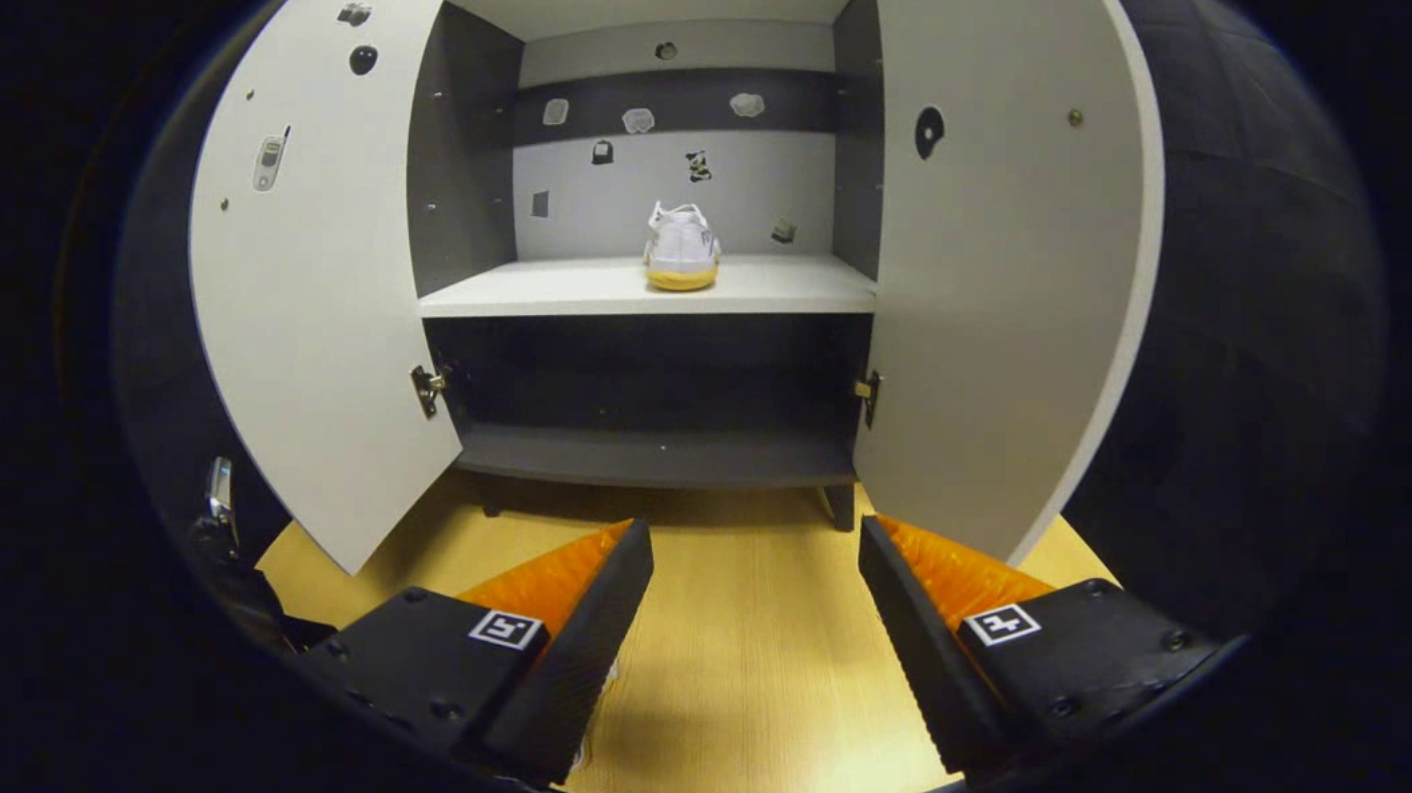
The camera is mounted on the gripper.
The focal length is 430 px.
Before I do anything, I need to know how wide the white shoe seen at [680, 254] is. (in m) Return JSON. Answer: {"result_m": 0.064}
